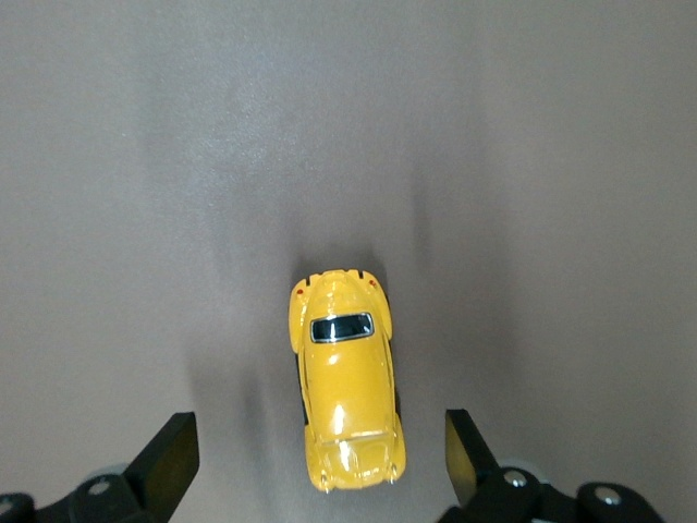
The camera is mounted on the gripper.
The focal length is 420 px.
1. What size is the yellow beetle car along its longest edge?
I make the yellow beetle car about 10.3 centimetres.
2. gripper aperture needed for the yellow beetle car?
Around 4.2 centimetres, I'd say.
